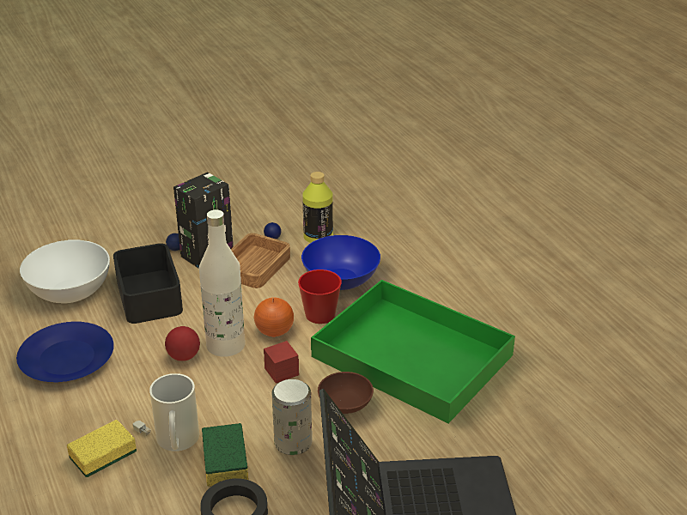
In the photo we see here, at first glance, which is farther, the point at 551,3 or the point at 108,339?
the point at 551,3

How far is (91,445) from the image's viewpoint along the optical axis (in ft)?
5.70

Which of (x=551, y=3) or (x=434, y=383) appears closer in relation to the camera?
(x=434, y=383)

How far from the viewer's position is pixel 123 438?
1.75m

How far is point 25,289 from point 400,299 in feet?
2.60

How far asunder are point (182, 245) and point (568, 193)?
94.5 centimetres

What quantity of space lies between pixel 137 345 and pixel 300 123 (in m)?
1.00

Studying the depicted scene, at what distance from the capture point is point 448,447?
70.08 inches

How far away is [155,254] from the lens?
218.9 centimetres

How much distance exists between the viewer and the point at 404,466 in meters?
1.73

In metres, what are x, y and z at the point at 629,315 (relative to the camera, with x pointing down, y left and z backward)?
(0.118, -0.583, -2.092)

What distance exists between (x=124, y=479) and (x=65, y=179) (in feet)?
3.45

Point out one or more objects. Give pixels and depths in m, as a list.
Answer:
- ball [182,343]: 1.929 m
- cup [319,294]: 2.010 m

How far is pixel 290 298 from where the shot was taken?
2139mm

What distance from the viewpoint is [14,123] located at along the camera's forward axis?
279.9 cm

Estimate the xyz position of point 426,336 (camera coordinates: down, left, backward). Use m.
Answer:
(0.156, -0.164, -2.030)

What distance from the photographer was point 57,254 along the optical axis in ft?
7.20

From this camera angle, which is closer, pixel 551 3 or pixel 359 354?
pixel 359 354
